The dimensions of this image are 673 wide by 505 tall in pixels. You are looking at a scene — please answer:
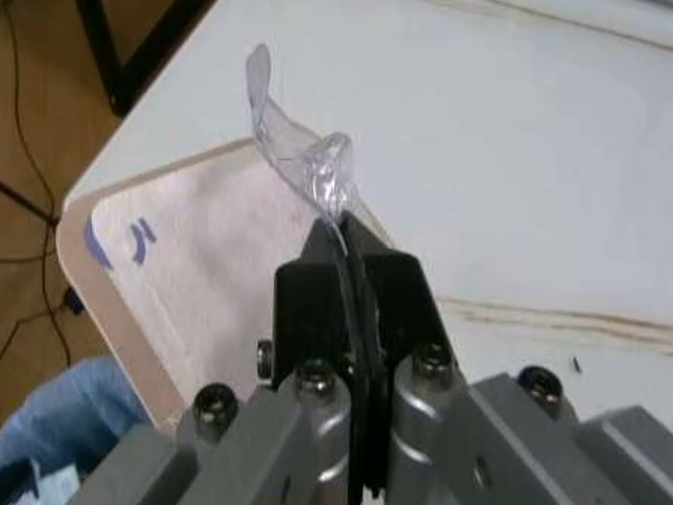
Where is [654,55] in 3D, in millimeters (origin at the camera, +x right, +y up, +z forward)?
(360, 169, 588)

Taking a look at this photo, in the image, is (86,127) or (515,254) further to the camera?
(86,127)

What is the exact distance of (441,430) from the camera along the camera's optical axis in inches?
3.56

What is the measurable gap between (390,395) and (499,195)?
0.43 meters

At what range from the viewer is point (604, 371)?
426 millimetres

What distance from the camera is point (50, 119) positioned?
1.51 m

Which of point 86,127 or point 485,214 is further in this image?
point 86,127

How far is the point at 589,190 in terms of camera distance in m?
0.50

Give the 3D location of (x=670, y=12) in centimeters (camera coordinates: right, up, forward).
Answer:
(39.7, 21.5, 61.9)

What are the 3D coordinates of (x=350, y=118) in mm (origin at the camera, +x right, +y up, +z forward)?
(14, 110, 535)

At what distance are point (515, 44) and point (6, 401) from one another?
4.022 feet

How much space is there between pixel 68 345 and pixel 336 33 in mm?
981

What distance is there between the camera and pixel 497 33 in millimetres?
599

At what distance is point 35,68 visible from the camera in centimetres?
161.4

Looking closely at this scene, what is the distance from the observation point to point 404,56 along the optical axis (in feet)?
1.90

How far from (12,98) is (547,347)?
175.1 cm

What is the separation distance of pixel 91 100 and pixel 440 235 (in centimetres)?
147.1

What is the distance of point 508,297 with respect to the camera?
451 mm

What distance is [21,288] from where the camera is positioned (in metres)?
1.25

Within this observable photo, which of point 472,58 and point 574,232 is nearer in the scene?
point 574,232

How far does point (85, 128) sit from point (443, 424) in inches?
65.88

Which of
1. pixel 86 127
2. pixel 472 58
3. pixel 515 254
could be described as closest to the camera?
pixel 515 254

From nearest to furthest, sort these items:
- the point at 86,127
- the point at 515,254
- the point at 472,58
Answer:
the point at 515,254 → the point at 472,58 → the point at 86,127
